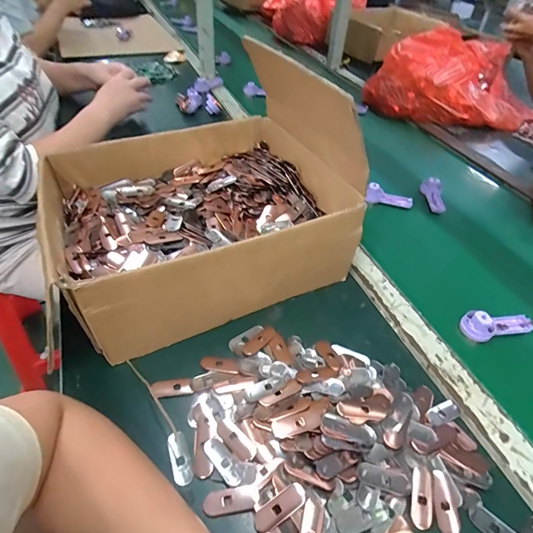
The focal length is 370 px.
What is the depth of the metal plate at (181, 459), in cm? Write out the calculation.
Edges: (175, 432), (186, 486)
True size ≈ 5.5 cm
Size in pixels = sqrt((186 - 175)^2 + (486 - 432)^2) = 55 px
Distance = focal length * true size / size in pixels = 370 * 5.5 / 55 = 37.0 cm
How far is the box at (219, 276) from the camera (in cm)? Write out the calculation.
Edges: (42, 256), (362, 135)
True size ≈ 47.9 cm
Size in pixels = sqrt((362 - 42)^2 + (256 - 135)^2) = 342 px
Distance = focal length * true size / size in pixels = 370 * 47.9 / 342 = 51.8 cm
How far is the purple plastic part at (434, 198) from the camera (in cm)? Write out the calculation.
Edges: (430, 177), (437, 214)
True size ≈ 7.3 cm
Size in pixels = sqrt((437 - 430)^2 + (214 - 177)^2) = 38 px
Distance = focal length * true size / size in pixels = 370 * 7.3 / 38 = 71.1 cm
